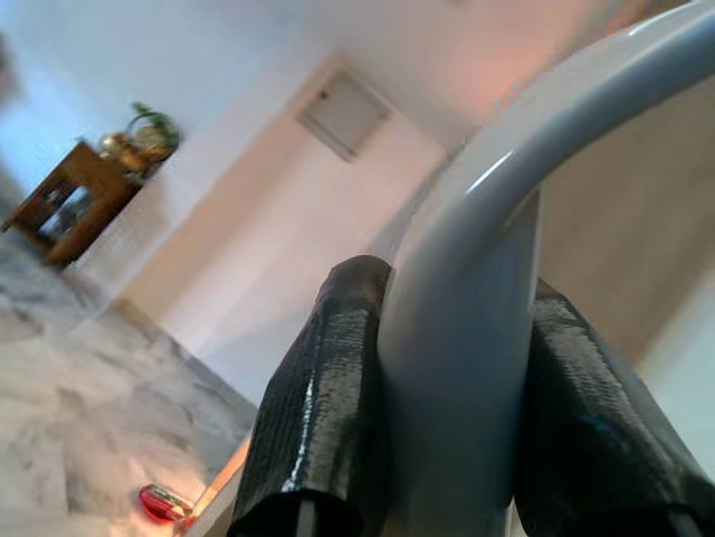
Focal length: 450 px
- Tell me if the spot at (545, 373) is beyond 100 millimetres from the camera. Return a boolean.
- false
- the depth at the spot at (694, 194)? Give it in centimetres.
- approximately 87.4 centimetres
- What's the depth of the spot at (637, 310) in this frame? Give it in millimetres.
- approximately 871 millimetres
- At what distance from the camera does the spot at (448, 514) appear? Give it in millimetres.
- approximately 66 millimetres
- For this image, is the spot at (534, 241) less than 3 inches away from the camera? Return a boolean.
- true
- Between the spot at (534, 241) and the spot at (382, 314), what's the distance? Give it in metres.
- approximately 0.022 metres
